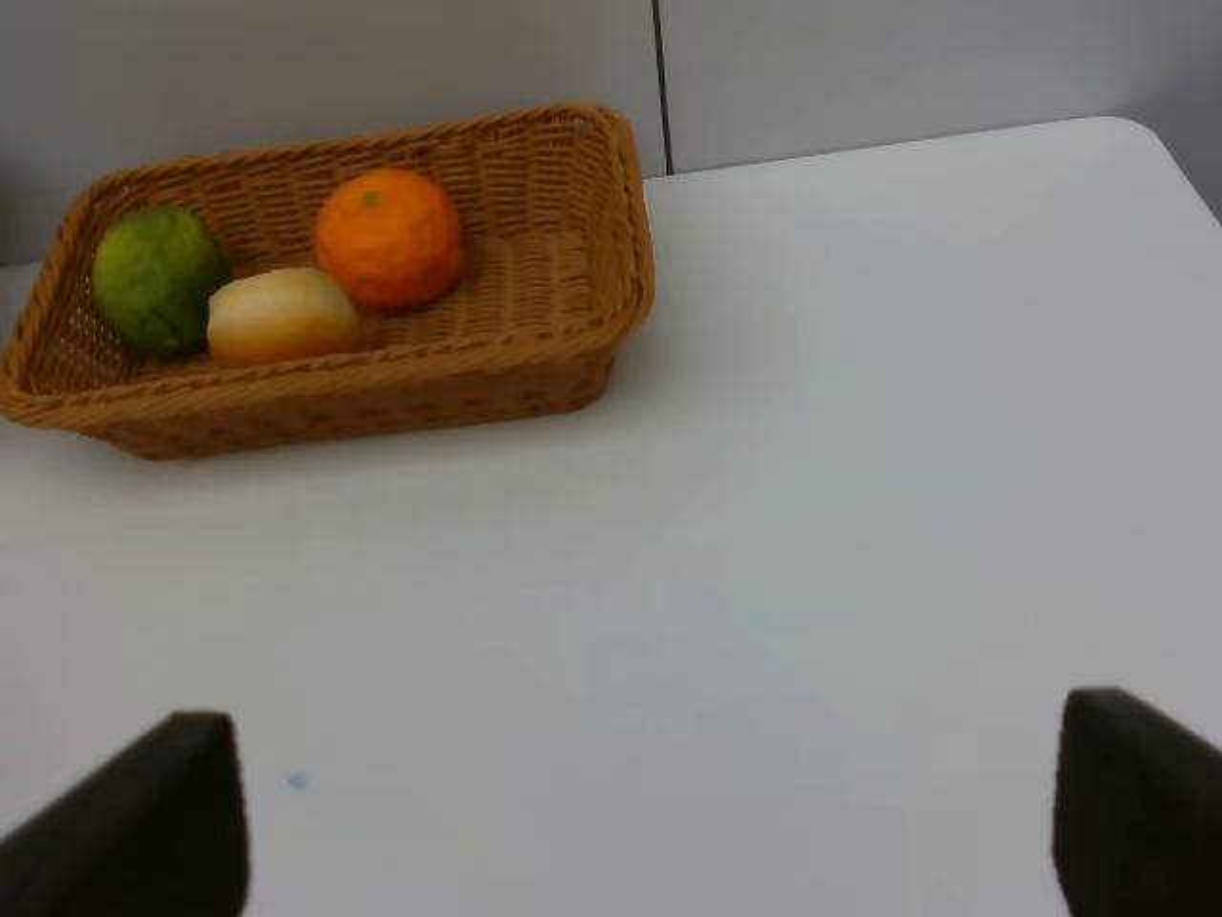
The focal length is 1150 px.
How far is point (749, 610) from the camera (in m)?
0.456
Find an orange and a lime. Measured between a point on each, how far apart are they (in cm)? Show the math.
Orange: pixel (388, 239), depth ≈ 56.4 cm
Lime: pixel (159, 266), depth ≈ 55.3 cm
Offset across the image ≈ 10.8 cm
Depth offset = 56.4 − 55.3 = 1.1 cm
Total distance = √(offset across the image² + depth offset²) = √(10.8² + 1.1²) = 10.9 cm
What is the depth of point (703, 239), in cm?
63.6
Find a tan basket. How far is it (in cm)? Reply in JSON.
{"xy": [545, 190], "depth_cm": 62.9}
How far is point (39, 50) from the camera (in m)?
0.594
